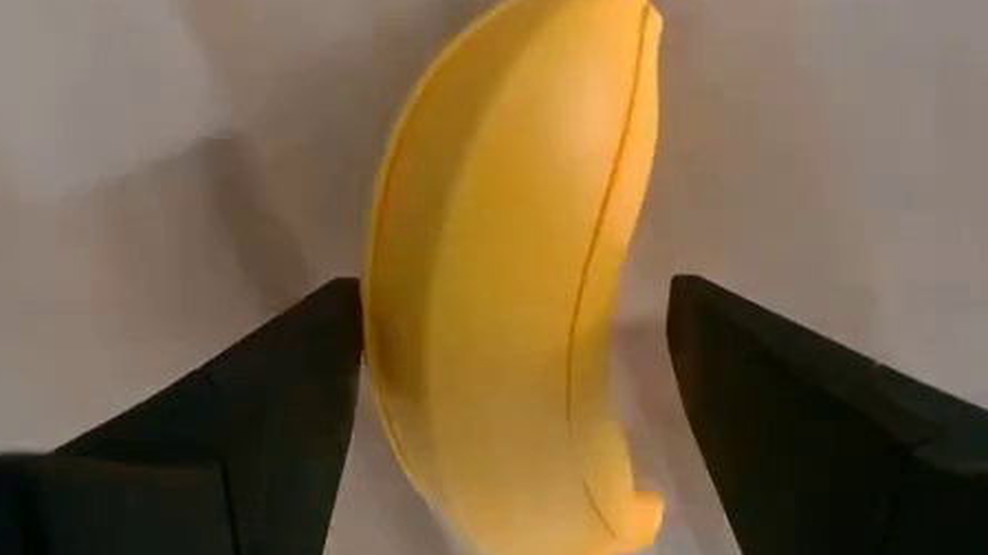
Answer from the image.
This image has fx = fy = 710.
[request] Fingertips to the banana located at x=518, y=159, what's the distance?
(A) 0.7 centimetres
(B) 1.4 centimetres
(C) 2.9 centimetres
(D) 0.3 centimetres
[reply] (C)
